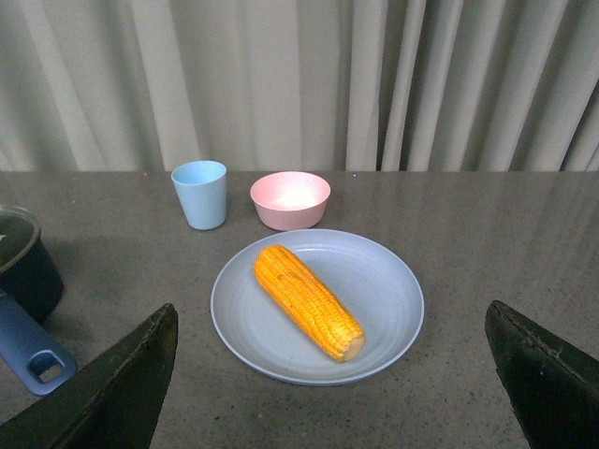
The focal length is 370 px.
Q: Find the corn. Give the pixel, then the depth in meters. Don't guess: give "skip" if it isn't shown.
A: <307, 301>, 0.366 m
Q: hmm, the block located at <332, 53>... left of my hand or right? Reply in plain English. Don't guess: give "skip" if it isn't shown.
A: skip
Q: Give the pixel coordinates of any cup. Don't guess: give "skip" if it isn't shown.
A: <199, 194>
